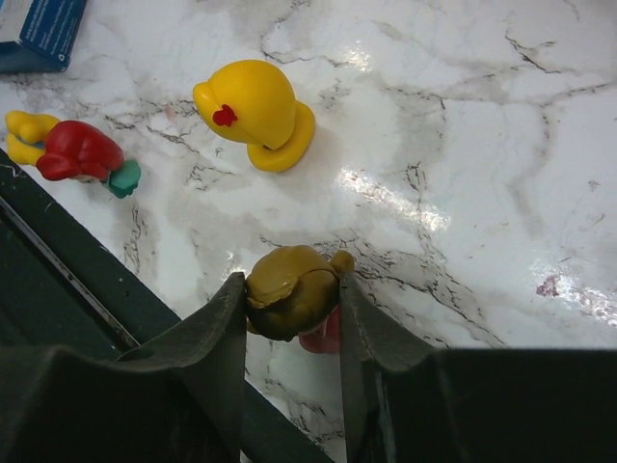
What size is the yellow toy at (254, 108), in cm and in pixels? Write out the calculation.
True span ≈ 5.3 cm
Endpoints: (217, 71), (302, 156)
Span in the image = √((302 − 217)² + (156 − 71)²) = 120 px
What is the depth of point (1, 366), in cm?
3.3
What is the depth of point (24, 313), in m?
0.246
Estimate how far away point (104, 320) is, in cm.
22.2
